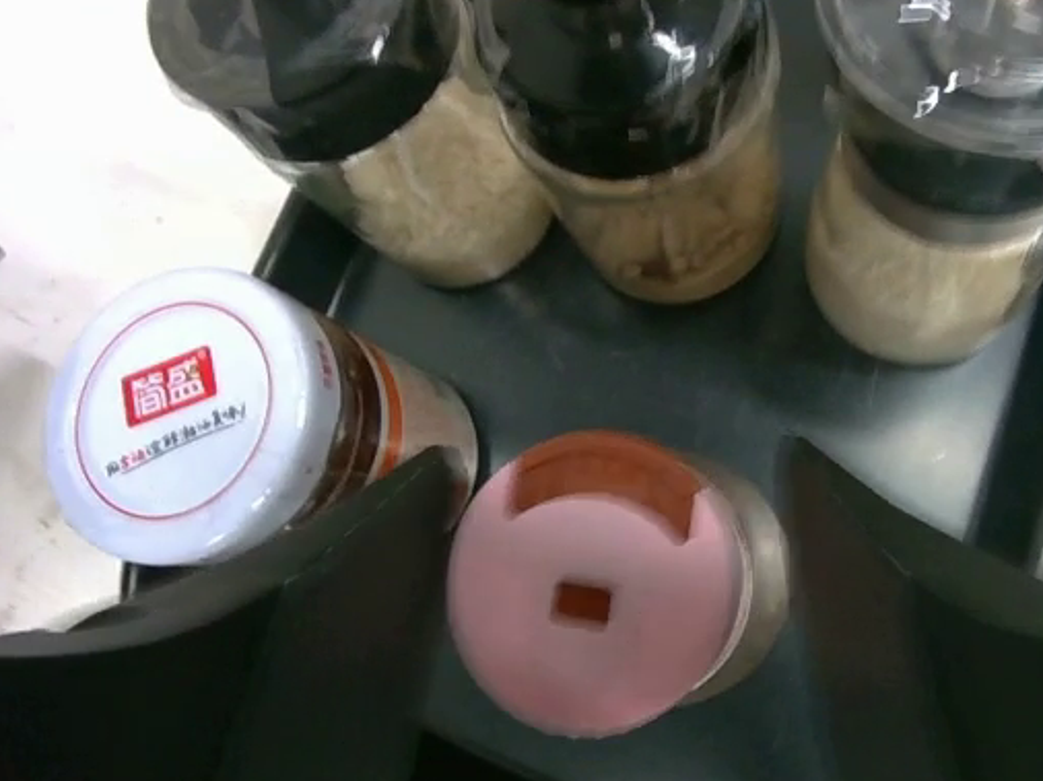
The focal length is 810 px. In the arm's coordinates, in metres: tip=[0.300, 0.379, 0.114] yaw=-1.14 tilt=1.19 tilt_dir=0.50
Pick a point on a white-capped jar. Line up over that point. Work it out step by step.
White-capped jar: pixel (178, 411)
Where the gripper would land: (617, 460)
Gap right in the picture ~ -0.089 m
Gap up in the picture ~ 0.013 m
Picture right, in the arm's axes = (cos(yaw), sin(yaw)) = (cos(-1.14), sin(-1.14)) = (0.418, -0.909)
Picture up, in the arm's axes = (-sin(yaw), cos(yaw)) = (0.909, 0.418)
Move = gap right * picture right + gap up * picture up = -0.089 * (0.418, -0.909) + 0.013 * (0.909, 0.418) = (-0.025, 0.086) m
New position = tip + move = (0.300, 0.379) + (-0.025, 0.086) = (0.275, 0.465) m
Distance to move = sqrt((-0.025)**2 + 0.086**2) = 0.090 m
Lined up to begin with (within 0.02 m)? 0.090 >= 0.02, so no
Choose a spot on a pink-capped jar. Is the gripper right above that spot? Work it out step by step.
Pink-capped jar: pixel (600, 613)
Where the gripper would land: (617, 460)
Gap right in the picture ~ 0.001 m
Gap up in the picture ~ -0.026 m
Picture right, in the arm's axes = (cos(yaw), sin(yaw)) = (cos(-1.14), sin(-1.14)) = (0.418, -0.909)
Picture up, in the arm's axes = (-sin(yaw), cos(yaw)) = (0.909, 0.418)
Move = gap right * picture right + gap up * picture up = 0.001 * (0.418, -0.909) + (-0.026) * (0.909, 0.418) = (-0.023, -0.012) m
New position = tip + move = (0.300, 0.379) + (-0.023, -0.012) = (0.277, 0.367) m
Distance to move = sqrt((-0.023)**2 + (-0.012)**2) = 0.026 m
Lined up (within 0.02 m)? 0.026 >= 0.02, so no
